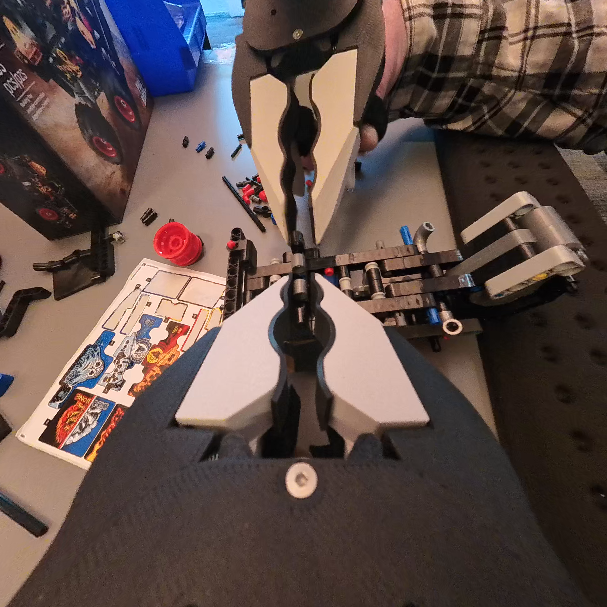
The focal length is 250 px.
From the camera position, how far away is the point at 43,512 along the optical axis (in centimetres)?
13.9

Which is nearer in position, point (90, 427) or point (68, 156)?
point (90, 427)

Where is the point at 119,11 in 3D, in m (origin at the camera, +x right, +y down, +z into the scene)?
(-0.221, -0.350, 0.305)

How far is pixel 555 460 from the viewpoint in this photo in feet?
0.391

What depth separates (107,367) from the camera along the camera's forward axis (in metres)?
0.179

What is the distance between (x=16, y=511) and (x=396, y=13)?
0.398 metres

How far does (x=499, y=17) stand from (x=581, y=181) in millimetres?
1575

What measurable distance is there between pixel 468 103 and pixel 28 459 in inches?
16.77

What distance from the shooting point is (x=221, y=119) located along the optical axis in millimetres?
339

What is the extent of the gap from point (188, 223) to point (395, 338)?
23.0cm

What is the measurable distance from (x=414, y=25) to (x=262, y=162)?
0.171 m

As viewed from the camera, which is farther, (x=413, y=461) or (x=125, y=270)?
(x=125, y=270)

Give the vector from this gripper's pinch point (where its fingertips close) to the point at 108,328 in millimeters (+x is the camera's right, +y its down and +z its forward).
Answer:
(-149, 34, 42)

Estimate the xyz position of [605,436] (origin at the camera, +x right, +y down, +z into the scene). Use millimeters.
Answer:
(142, 62, 120)

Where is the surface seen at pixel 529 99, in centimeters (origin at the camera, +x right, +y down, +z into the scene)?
(19.0, -17.2, 21.4)

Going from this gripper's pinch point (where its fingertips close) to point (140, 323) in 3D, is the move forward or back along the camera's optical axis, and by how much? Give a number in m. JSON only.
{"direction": "forward", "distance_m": 0.043}

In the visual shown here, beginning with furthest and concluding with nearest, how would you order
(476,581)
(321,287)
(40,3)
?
(40,3), (321,287), (476,581)

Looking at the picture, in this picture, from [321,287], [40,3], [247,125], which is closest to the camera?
[321,287]

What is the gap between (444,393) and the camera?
0.231 ft

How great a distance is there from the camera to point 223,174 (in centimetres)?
28.0

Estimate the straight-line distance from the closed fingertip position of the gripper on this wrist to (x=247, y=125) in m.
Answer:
0.101

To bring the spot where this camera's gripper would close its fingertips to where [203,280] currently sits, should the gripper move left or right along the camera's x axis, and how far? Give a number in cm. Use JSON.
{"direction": "left", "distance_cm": 8.2}

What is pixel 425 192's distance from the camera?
0.241 m

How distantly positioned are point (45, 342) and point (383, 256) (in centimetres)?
25.0

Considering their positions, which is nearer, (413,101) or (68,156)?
(68,156)

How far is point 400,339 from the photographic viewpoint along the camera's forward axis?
8.9 centimetres

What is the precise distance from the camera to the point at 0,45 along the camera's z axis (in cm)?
16.3
